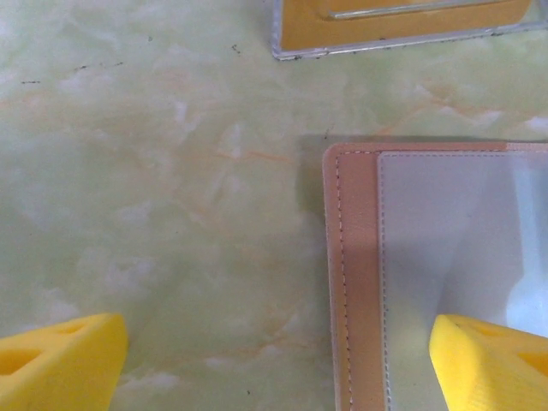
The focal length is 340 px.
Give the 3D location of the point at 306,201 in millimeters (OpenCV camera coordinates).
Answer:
(10, -1, 106)

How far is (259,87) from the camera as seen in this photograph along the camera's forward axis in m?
0.112

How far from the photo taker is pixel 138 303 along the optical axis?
0.098 metres

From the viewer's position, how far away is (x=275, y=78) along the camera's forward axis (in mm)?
113

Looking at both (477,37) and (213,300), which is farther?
(477,37)

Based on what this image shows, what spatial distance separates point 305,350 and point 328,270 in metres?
0.024

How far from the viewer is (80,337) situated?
75 millimetres

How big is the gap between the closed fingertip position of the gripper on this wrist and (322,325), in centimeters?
1.5

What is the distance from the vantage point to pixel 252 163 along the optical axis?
0.107 metres

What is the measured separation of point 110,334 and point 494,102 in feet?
0.459

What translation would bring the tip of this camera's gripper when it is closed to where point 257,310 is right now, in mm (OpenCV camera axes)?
(-6, 1, 4)

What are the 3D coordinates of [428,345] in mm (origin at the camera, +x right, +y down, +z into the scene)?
(46, 42, 99)

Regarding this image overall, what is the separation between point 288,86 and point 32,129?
0.084 m

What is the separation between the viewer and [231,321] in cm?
9.8

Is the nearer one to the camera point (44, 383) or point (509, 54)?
point (44, 383)

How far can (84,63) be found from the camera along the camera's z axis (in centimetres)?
11.0

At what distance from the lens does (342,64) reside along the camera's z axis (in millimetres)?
115

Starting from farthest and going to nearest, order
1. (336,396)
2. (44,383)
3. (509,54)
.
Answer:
1. (509,54)
2. (336,396)
3. (44,383)

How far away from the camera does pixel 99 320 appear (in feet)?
0.277

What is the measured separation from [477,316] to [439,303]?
1.2 cm

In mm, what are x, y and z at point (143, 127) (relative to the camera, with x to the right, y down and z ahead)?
(-42, -25, 108)

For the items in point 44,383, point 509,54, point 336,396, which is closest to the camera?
point 44,383

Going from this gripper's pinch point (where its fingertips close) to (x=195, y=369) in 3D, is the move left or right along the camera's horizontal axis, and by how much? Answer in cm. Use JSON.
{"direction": "left", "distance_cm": 2.4}

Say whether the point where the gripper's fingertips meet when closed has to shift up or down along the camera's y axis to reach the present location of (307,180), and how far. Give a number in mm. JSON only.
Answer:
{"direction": "up", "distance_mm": 38}

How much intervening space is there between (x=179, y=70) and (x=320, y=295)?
0.086 meters

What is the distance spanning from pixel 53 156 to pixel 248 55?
7.1cm

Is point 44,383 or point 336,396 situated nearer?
point 44,383
